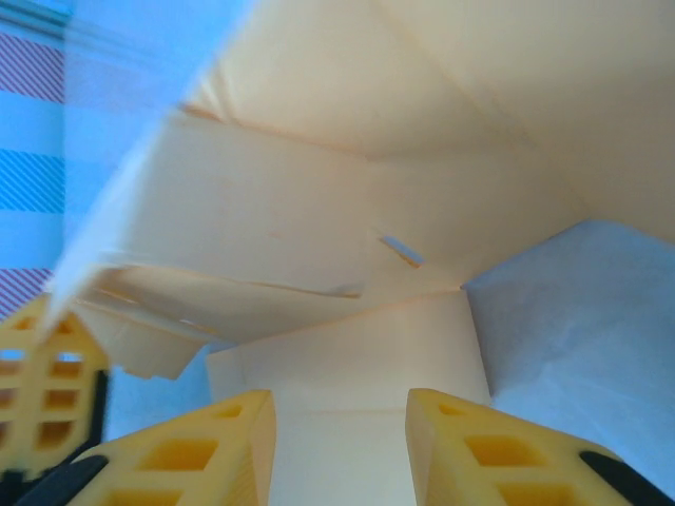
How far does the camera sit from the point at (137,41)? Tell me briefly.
Roughly 37.8 centimeters.
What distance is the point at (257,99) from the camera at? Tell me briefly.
Close to 8.3 centimeters.
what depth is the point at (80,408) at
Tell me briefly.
Its depth is about 15.2 centimeters.
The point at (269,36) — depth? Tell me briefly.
Around 7.2 centimeters.
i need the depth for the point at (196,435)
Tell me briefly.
Its depth is about 7.1 centimeters.
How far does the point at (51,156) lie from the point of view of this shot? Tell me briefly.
I'd say 64.1 centimeters.
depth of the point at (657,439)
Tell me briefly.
Around 10.4 centimeters.
